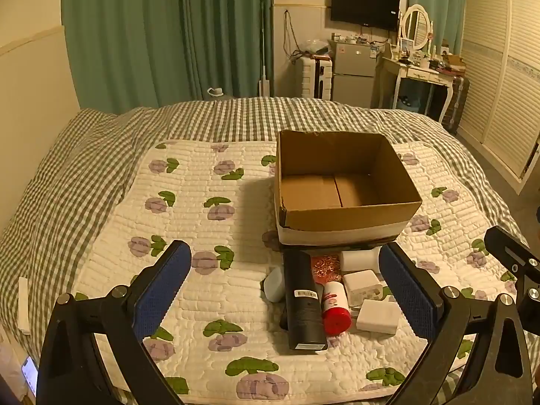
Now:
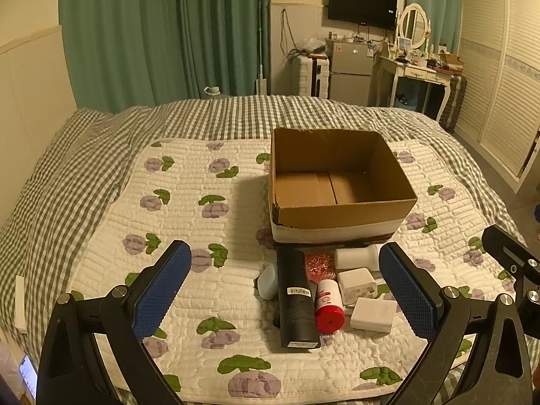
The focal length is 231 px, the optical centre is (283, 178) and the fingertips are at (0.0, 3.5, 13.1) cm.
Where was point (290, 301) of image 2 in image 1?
[297, 303]
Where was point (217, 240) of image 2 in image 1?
[223, 243]
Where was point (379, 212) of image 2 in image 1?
[385, 214]
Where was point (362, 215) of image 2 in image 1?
[368, 217]
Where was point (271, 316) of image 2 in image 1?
[277, 318]
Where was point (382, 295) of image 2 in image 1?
[387, 297]
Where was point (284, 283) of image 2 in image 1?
[291, 285]
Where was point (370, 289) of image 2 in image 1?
[376, 291]
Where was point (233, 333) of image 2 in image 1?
[240, 336]
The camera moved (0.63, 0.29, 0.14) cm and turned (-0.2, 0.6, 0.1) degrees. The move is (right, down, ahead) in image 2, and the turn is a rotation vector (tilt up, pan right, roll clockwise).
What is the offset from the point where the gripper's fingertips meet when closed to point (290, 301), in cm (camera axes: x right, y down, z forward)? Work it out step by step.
In image 1: (297, 303)
Lens distortion: too large to triangulate
Depth ~ 22.5 cm
Right of the camera ~ 0.8 cm
Down from the camera ~ 13.4 cm
Offset = (right, down, depth) - fingertips = (0.8, 13.4, 22.5) - (0.0, 3.5, 13.1) = (0.8, 9.9, 9.4) cm
Between the fingers? no
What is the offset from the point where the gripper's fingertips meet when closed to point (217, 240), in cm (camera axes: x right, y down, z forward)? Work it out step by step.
In image 1: (223, 243)
Lens distortion: small
Without the rotation = (223, 243) rotated by (0.2, -0.6, -0.1) degrees = (221, 242)
Shift in x = 221 - 217 = 4 px, too small to triangulate
Depth ~ 35.6 cm
Right of the camera ~ -10.7 cm
Down from the camera ~ 10.2 cm
Offset = (right, down, depth) - fingertips = (-10.7, 10.2, 35.6) - (0.0, 3.5, 13.1) = (-10.7, 6.7, 22.5) cm
Between the fingers? no
